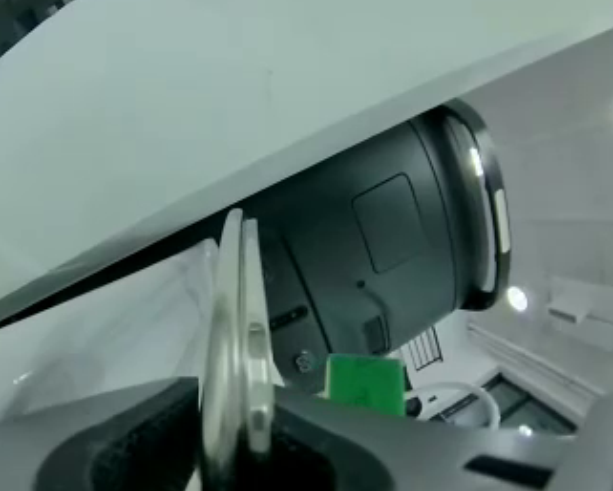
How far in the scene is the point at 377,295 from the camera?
1.911 ft

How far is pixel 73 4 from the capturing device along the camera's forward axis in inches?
4.89

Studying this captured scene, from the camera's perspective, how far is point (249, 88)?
177 mm

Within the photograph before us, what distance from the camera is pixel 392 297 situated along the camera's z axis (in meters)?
0.597

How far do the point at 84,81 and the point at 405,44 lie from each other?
9.41 inches

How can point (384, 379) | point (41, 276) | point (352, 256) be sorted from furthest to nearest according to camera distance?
point (352, 256) > point (384, 379) > point (41, 276)

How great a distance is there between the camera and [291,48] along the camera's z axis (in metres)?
0.181

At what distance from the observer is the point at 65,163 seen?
0.477 ft

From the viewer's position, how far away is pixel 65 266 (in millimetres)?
158

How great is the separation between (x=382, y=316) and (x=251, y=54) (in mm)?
542

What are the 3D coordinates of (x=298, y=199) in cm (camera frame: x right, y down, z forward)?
(-1.1, -7.7, 49.5)

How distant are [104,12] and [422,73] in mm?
243

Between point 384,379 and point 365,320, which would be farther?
point 365,320

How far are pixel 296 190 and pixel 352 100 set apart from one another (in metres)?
0.303

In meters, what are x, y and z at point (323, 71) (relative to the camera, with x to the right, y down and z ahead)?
(0.018, -0.119, 0.187)

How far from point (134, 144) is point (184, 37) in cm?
8.8

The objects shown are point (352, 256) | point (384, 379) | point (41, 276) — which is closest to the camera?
point (41, 276)

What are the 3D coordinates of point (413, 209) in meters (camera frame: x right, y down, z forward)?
(0.201, -0.065, 0.559)

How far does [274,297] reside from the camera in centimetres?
51.6

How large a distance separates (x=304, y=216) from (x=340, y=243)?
82 mm

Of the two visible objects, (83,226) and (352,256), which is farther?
(352,256)

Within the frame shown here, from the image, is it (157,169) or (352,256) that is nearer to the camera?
(157,169)

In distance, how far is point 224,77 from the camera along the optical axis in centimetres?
17.2
